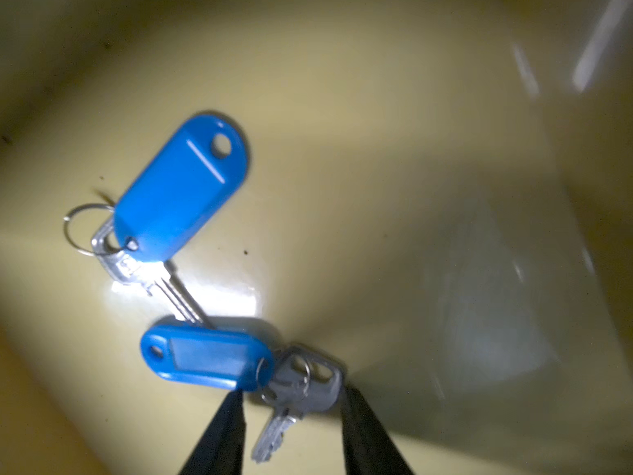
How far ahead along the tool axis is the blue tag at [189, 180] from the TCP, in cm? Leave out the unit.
1.8
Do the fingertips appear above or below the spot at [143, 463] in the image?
above
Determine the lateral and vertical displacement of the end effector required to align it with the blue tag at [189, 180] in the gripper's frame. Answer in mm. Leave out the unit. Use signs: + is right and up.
-29, 67
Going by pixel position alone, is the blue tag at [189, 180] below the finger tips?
no
